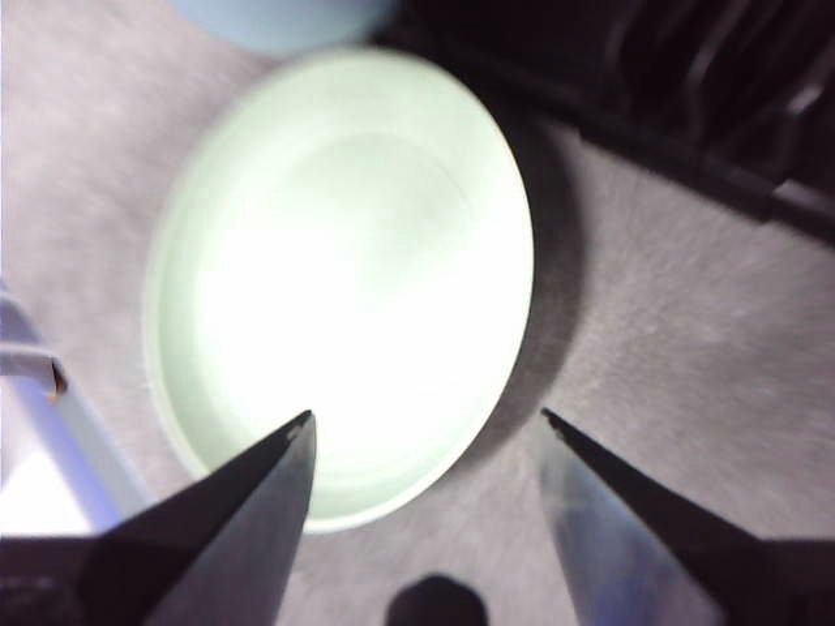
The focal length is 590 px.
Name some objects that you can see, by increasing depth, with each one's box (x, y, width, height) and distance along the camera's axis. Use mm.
1. black dish rack: [378, 0, 457, 244], 167 mm
2. light green plate: [145, 50, 387, 482], 277 mm

